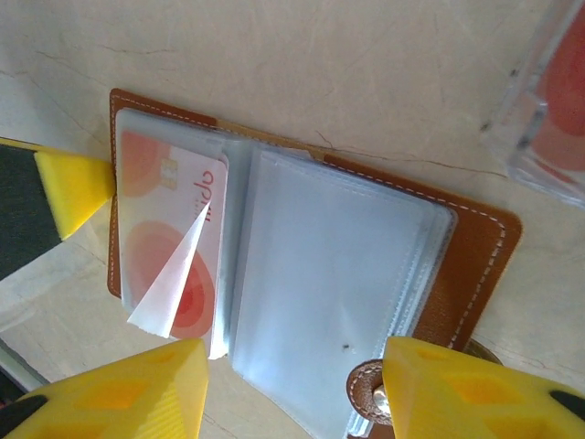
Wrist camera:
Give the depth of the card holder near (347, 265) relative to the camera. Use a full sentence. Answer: From the viewpoint of this photo, the card holder near (347, 265) is 10.8 cm away.
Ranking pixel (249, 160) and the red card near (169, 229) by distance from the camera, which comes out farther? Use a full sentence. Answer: Between pixel (249, 160) and the red card near (169, 229), the one lying at greater depth is the red card near (169, 229).
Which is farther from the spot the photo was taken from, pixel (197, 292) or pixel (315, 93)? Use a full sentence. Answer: When pixel (197, 292) and pixel (315, 93) are compared by camera distance, the farther is pixel (197, 292).
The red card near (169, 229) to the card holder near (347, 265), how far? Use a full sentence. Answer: The red card near (169, 229) and the card holder near (347, 265) are 7.4 cm apart.
